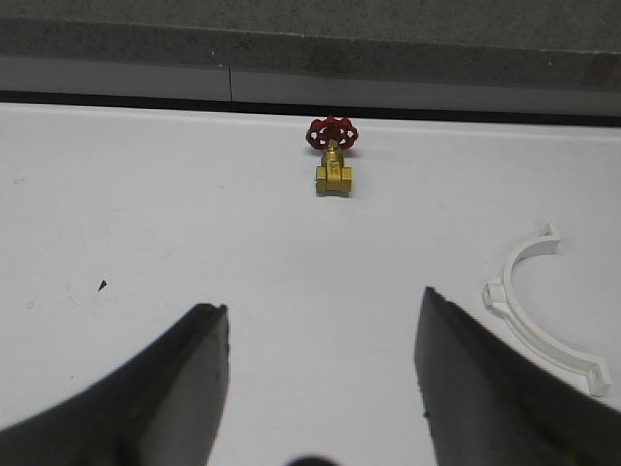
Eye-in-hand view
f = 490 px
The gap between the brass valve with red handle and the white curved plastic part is 14.8 centimetres.
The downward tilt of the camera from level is 51 deg.
